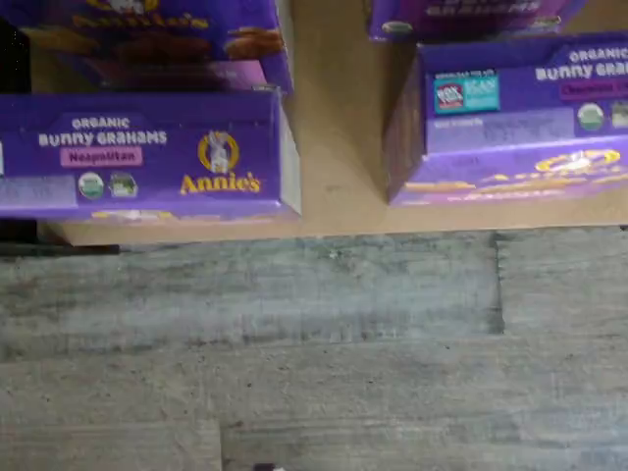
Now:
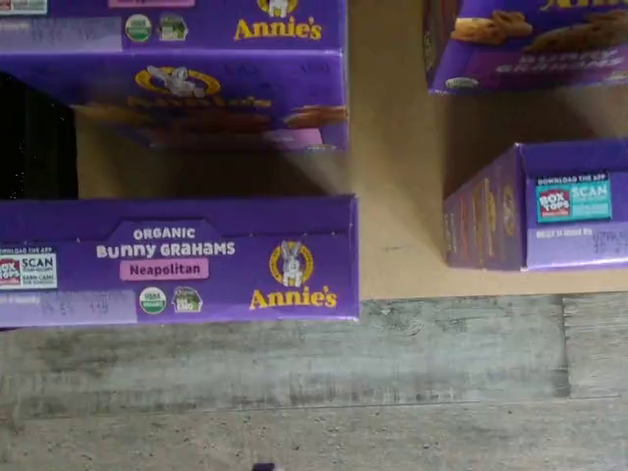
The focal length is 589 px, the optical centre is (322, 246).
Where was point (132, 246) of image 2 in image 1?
[71, 135]
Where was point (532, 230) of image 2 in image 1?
[431, 120]
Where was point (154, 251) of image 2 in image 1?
[92, 139]
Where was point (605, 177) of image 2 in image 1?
[494, 72]
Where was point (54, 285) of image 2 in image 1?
[1, 172]
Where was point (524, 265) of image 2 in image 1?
[425, 153]
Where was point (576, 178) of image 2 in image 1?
[468, 72]
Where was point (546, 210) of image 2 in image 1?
[442, 102]
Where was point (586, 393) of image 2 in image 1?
[519, 330]
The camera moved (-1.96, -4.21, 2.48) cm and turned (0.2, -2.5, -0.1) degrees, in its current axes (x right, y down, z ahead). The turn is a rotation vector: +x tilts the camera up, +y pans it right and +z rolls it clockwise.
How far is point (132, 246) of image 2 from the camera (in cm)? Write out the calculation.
Match in image 1: (71, 135)
Lens distortion: small
Without the rotation = (71, 135) rotated by (-0.2, 2.5, 0.1) degrees = (101, 139)
Parallax in y = 139 − 246 = -107 px
Pixels from centre = 139 − 246 = -107 px
Depth = (focal length × move down − pixels from centre × move ahead) ÷ parallax = (589 × (-4.21) − (-107) × 2.48) ÷ (-107) = (-2479.69 − (-265.36)) ÷ (-107) = -2214.33 ÷ (-107) = 20.7 cm
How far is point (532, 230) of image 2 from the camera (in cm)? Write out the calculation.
Match in image 1: (431, 120)
Lens distortion: small
Without the rotation = (431, 120) rotated by (-0.2, 2.5, 0.1) degrees = (458, 121)
Parallax in y = 121 − 230 = -109 px
Pixels from centre = 121 − 246 = -125 px
Depth = (focal length × move down − pixels from centre × move ahead) ÷ parallax = (589 × (-4.21) − (-125) × 2.48) ÷ (-109) = (-2479.69 − (-310)) ÷ (-109) = -2169.69 ÷ (-109) = 19.9 cm
